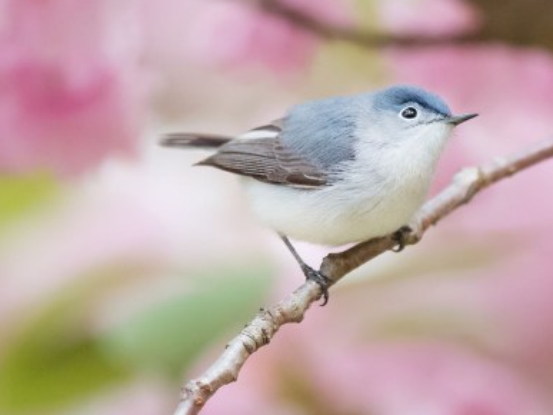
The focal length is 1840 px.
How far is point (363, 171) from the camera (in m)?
0.56
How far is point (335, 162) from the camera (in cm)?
56.6
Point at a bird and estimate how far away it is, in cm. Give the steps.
Position in the image: (335, 165)
Edge pixels: (163, 145), (475, 116)
Size in the image = √((475 − 163)² + (145 − 116)²) = 313 px
Actual size ≈ 9.6 cm
Distance = focal length × actual size / size in the image = 1840 × 9.6 / 313 = 56.4 cm
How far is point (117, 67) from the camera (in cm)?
67.1
